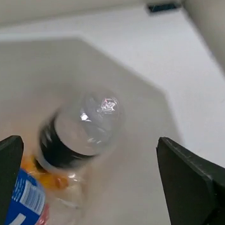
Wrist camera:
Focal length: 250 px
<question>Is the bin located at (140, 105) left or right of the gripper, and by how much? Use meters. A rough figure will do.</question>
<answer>Roughly 0.09 m to the right.</answer>
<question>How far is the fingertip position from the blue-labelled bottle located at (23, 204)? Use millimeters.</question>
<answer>I estimate 101 mm.</answer>
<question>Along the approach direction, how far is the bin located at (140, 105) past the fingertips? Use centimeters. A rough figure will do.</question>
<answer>About 27 cm, forward only.</answer>
